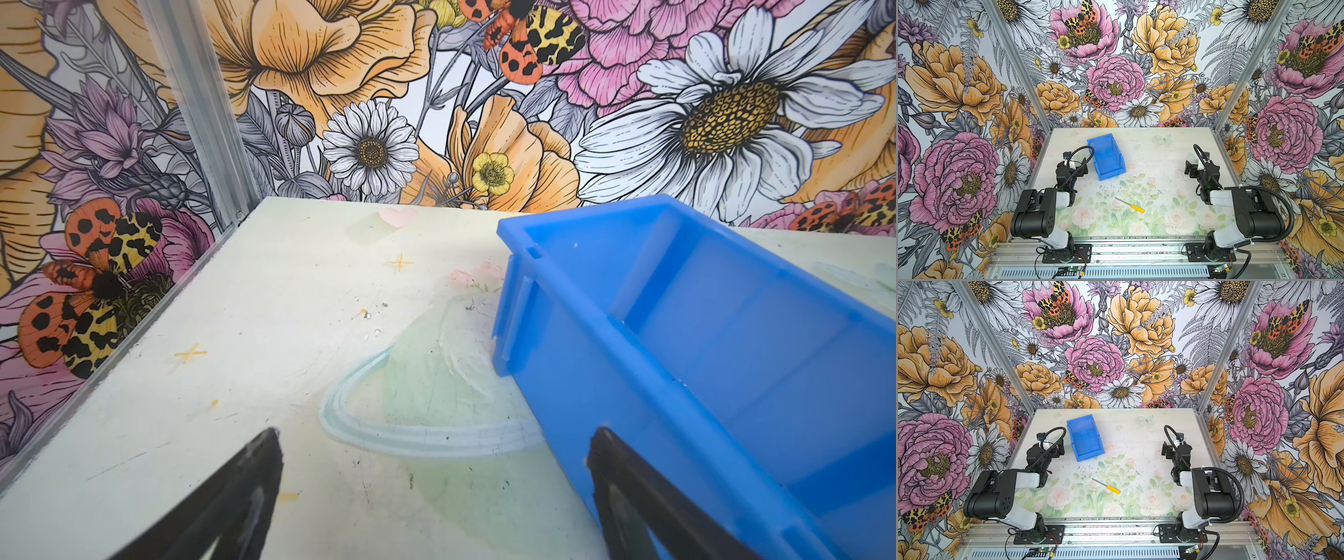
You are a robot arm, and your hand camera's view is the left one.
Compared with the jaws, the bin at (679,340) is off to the right.
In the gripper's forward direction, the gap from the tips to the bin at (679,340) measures 13.5 centimeters.
